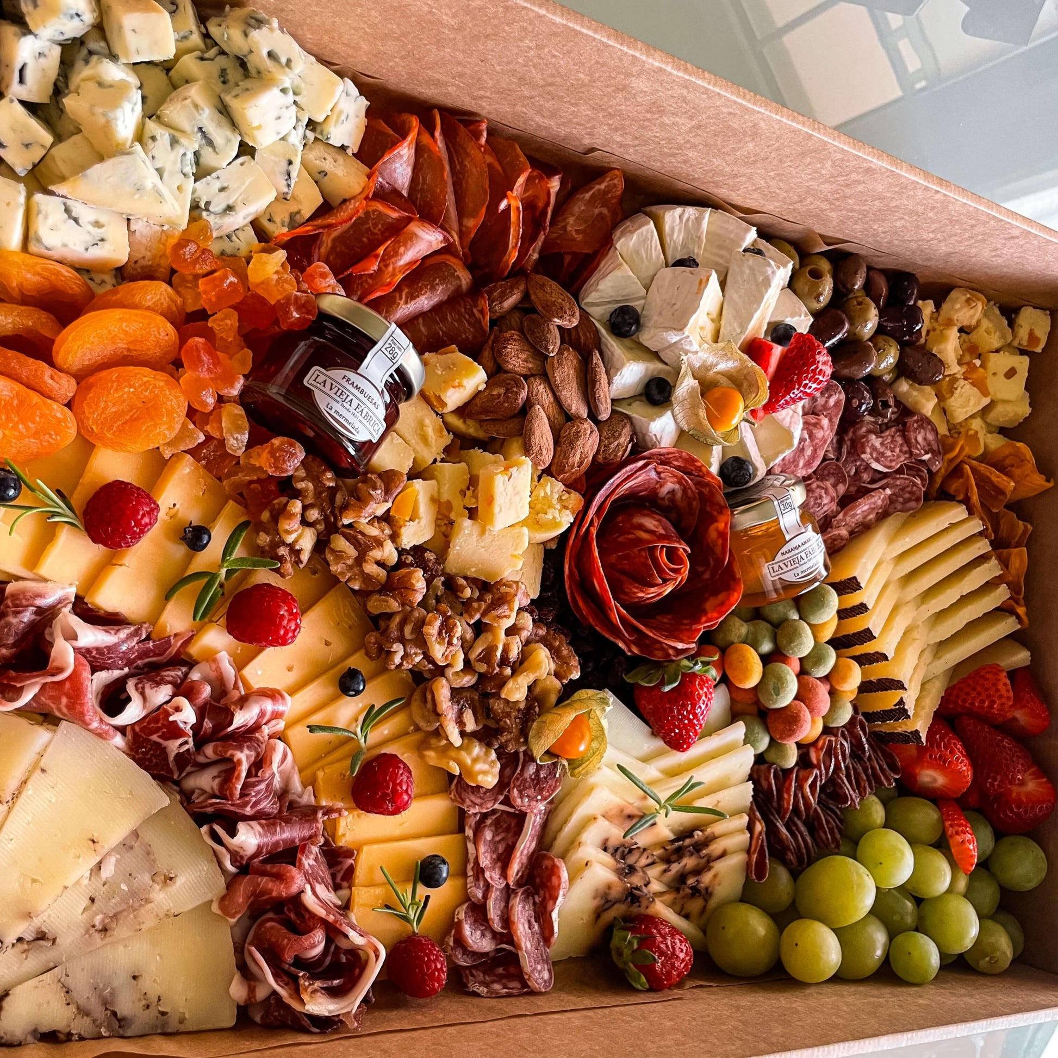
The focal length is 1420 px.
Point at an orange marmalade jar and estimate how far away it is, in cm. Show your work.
Location: (776, 541)
Opposite edges: (766, 477), (784, 598)
Apparent size = √((784 - 766)² + (598 - 477)²) = 122 px
Real size ≈ 4.3 cm
Depth = focal length · real size / apparent size = 1420 · 4.3 / 122 = 50.0 cm
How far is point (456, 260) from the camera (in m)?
0.473
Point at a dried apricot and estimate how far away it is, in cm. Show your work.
Location: (116, 342)
Opposite edges: (52, 350), (176, 334)
Apparent size = √((176 - 52)² + (350 - 334)²) = 125 px
Real size ≈ 3.7 cm
Depth = focal length · real size / apparent size = 1420 · 3.7 / 125 = 42.0 cm
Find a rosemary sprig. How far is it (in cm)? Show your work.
Location: (219, 576)
Opposite edges: (166, 601), (249, 528)
Apparent size = √((249 - 166)² + (601 - 528)²) = 111 px
Real size ≈ 3.3 cm
Depth = focal length · real size / apparent size = 1420 · 3.3 / 111 = 42.2 cm
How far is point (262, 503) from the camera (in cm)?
43.7
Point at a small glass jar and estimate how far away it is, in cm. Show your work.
Location: (335, 383)
Opposite edges: (266, 428), (405, 336)
Apparent size = √((405 - 266)² + (428 - 336)²) = 167 px
Real size ≈ 5.0 cm
Depth = focal length · real size / apparent size = 1420 · 5.0 / 167 = 42.5 cm
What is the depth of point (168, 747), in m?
0.424
